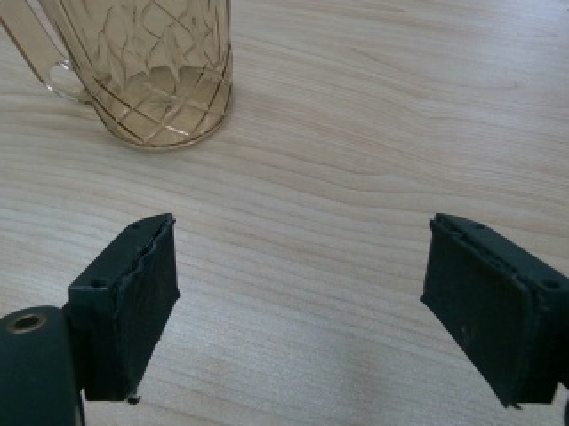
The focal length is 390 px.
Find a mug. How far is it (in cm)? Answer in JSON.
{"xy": [150, 48], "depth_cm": 15.2}
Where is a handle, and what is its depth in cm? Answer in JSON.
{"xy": [47, 61], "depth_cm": 19.3}
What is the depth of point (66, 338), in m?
0.060
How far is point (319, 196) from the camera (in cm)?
17.5
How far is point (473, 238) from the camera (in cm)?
8.3
